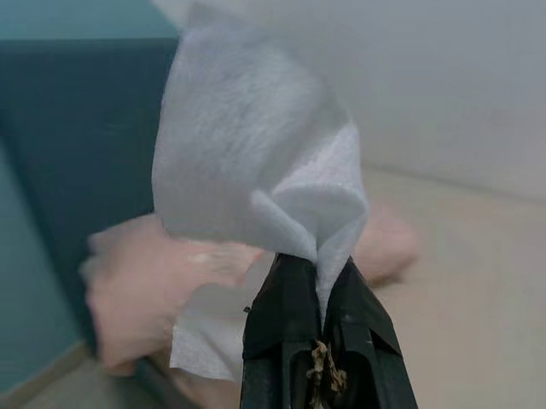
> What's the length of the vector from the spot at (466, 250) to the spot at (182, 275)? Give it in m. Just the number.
0.623
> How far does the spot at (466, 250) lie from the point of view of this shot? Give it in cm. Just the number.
77.7
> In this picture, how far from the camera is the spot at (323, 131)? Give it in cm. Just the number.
9.2
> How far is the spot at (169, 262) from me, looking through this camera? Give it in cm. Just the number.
55.9
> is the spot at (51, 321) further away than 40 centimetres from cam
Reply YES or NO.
YES.
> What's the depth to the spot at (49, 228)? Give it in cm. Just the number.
81.2
